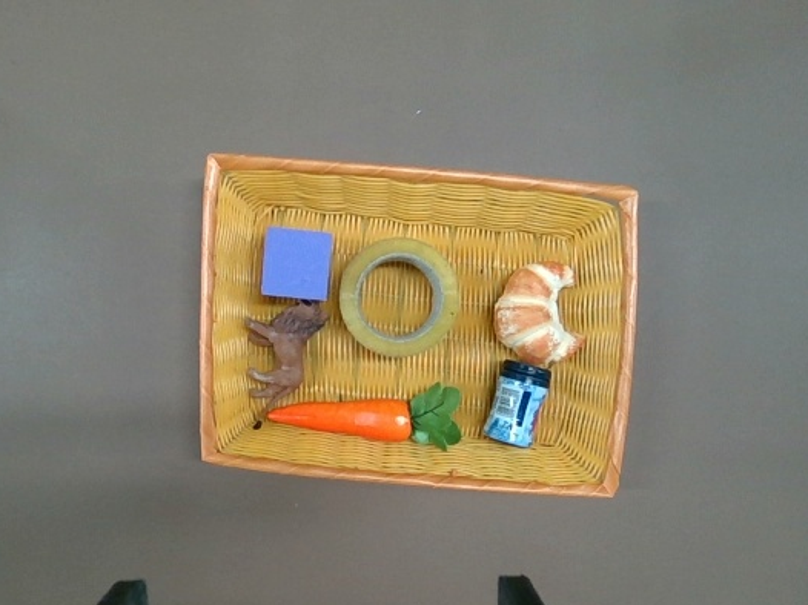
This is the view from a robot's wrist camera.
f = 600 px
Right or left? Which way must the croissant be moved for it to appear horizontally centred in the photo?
left
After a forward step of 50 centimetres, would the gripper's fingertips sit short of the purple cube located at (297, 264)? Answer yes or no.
no
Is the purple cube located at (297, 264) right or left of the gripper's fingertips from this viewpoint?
left
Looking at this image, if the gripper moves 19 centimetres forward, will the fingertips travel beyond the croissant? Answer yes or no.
no
